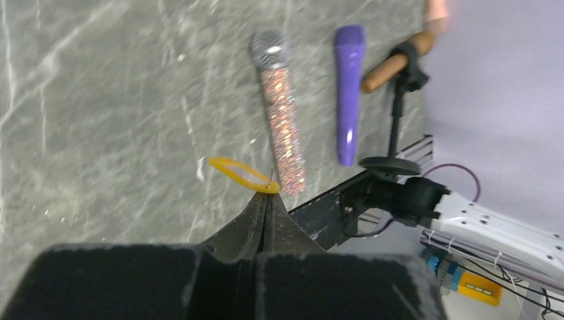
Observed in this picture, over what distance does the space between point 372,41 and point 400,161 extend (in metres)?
0.233

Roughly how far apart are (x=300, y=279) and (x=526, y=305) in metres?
0.954

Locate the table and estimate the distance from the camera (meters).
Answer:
(100,100), 0.286 meters

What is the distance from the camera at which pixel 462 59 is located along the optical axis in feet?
2.157

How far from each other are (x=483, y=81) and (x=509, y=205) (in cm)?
29.9

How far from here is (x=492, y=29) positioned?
599 millimetres

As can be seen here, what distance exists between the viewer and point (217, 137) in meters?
0.375

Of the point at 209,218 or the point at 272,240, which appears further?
the point at 209,218

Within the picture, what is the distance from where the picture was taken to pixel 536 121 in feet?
1.934

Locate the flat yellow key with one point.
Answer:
(239,172)

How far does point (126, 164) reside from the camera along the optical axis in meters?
0.312

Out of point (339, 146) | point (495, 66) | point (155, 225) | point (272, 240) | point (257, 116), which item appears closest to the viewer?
point (272, 240)

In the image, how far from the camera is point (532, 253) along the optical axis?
405mm

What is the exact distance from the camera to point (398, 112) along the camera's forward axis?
0.563 m

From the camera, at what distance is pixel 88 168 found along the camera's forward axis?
0.290 metres

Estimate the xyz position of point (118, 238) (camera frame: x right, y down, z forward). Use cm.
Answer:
(-18.3, 8.5, 31.9)

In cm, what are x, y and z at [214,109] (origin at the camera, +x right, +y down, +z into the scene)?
(-8.5, -6.6, 36.5)

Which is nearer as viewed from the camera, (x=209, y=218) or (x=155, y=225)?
(x=155, y=225)

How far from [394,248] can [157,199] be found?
2.045 ft
